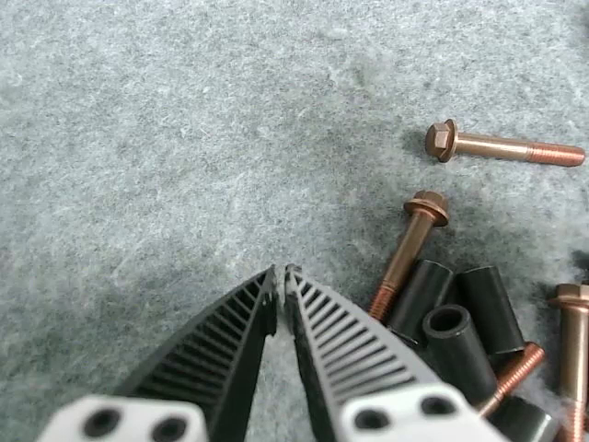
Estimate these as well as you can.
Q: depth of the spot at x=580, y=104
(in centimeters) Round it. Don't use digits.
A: twenty-one centimetres
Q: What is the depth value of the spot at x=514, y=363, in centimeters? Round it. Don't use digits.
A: sixteen centimetres
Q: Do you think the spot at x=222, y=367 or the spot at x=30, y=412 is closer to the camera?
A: the spot at x=222, y=367
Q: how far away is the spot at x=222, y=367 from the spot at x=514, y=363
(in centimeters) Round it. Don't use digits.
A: thirteen centimetres
